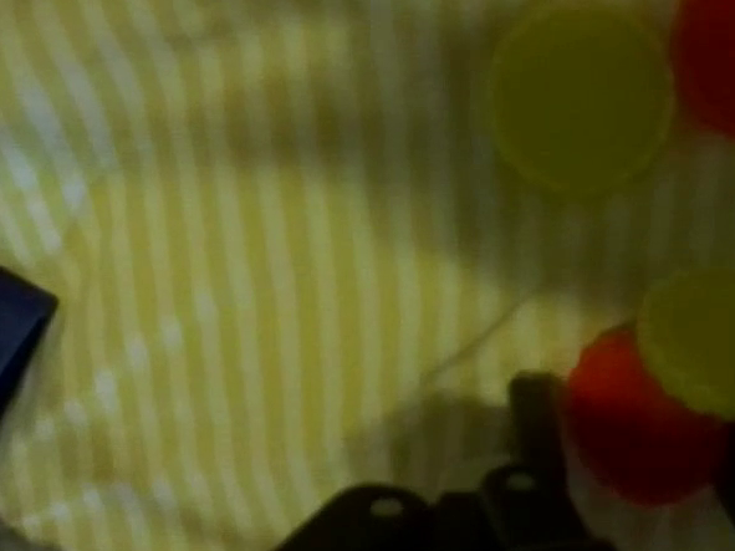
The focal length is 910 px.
Drag the yellow disc at x=726, y=328 horizontally toward the nearest side edge of the frame. Which of its sides is at the front, right or left?
(A) right
(B) left
A
Suppose I mirror this picture across its vertical axis. Would the orange-red disc at x=649, y=447 then appear on the left or right?
(A) right
(B) left
B
